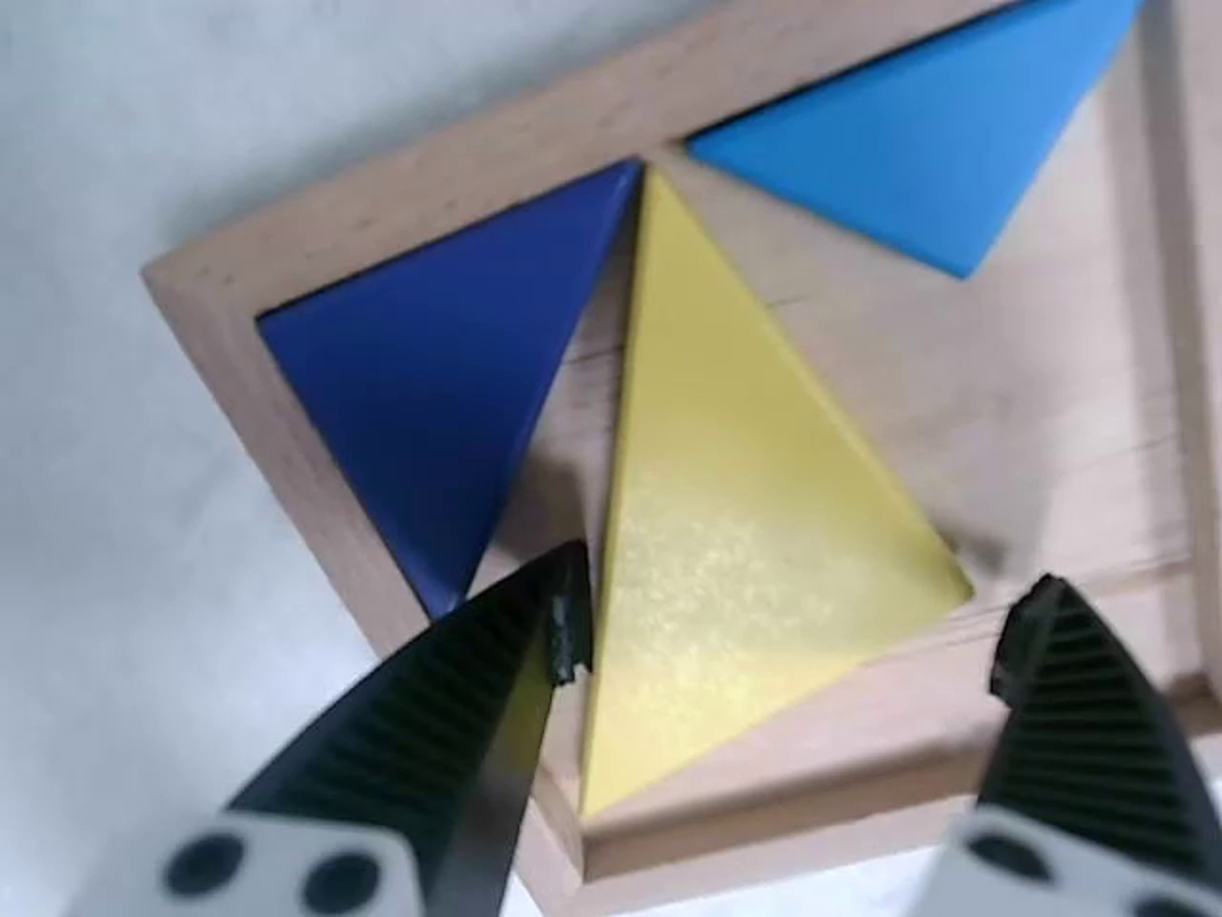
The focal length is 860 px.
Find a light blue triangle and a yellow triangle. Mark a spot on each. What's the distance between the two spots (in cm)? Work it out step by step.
Light blue triangle: pixel (934, 115), depth: about 9.4 cm
Yellow triangle: pixel (743, 516), depth: about 11.9 cm
Offset in the image plane: about 4.9 cm
Depth offset = 11.9 - 9.4 = 2.5 cm
Total distance = sqrt(offset in the image plane^2 + depth offset^2) = sqrt(4.9^2 + 2.5^2) = 5.5 cm
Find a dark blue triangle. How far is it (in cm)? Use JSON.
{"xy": [430, 384], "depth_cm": 11.2}
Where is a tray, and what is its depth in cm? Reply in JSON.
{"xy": [478, 161], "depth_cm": 10.1}
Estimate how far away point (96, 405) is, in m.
0.118
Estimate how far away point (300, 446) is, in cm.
11.7
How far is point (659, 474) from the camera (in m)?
0.117
